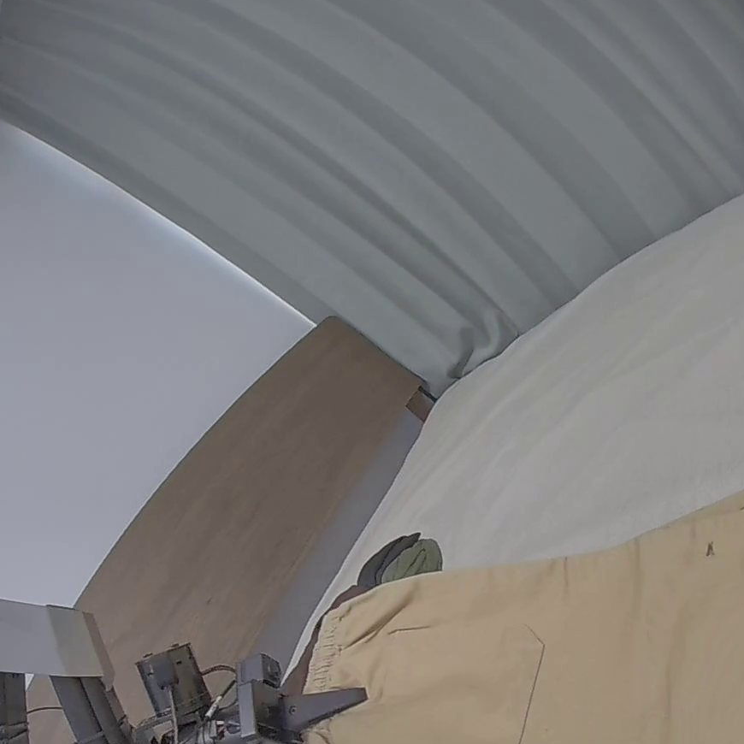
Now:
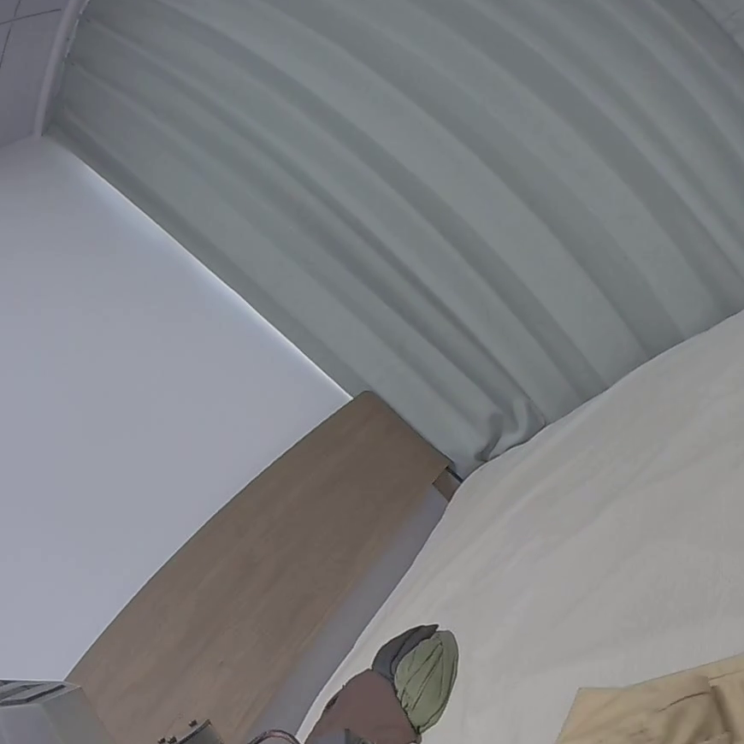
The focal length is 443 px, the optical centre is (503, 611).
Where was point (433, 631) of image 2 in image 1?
[415, 540]
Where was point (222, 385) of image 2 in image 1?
[181, 325]
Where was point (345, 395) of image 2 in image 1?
[310, 323]
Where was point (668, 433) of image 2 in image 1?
[642, 325]
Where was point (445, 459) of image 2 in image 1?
[417, 379]
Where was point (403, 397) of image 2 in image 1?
[369, 318]
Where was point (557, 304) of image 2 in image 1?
[522, 209]
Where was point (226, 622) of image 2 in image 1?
[208, 560]
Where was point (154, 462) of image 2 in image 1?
[119, 410]
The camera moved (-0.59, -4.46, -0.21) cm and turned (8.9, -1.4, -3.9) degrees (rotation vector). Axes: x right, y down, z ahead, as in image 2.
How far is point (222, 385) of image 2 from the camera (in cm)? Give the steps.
Same point in image 1: (181, 325)
Lens distortion: too large to triangulate
Depth ~ 110.8 cm
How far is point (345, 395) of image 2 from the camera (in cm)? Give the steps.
Same point in image 1: (310, 323)
Lens distortion: too large to triangulate
Depth ~ 138.1 cm
